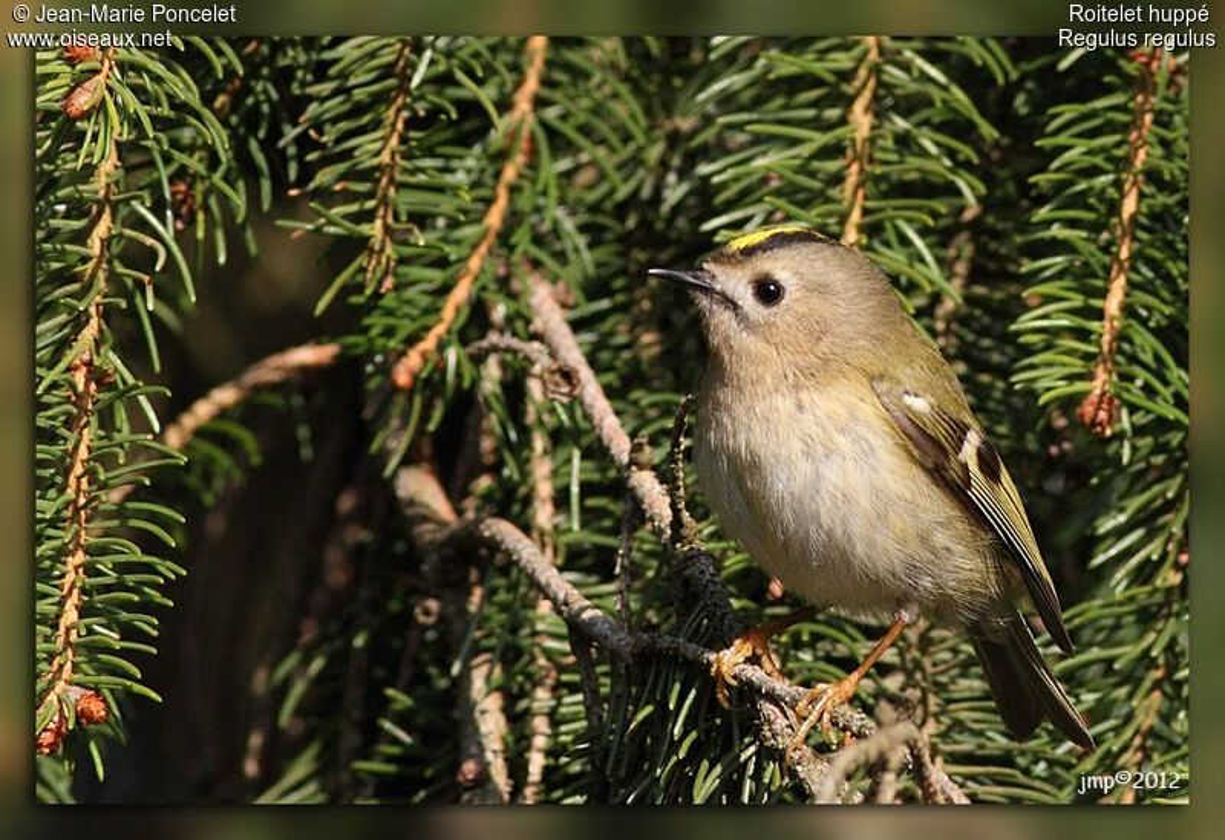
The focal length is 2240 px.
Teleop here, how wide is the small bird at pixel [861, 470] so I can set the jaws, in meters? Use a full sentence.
The width of the small bird at pixel [861, 470] is 0.048 meters.

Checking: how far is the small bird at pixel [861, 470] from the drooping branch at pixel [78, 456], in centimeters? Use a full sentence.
From the small bird at pixel [861, 470] to the drooping branch at pixel [78, 456] it is 10.0 centimeters.

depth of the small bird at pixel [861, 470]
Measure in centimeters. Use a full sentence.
The small bird at pixel [861, 470] sits 29.1 centimeters from the camera.

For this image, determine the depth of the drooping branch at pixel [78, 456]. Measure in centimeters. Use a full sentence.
In this image, the depth of the drooping branch at pixel [78, 456] is roughly 28.3 centimeters.

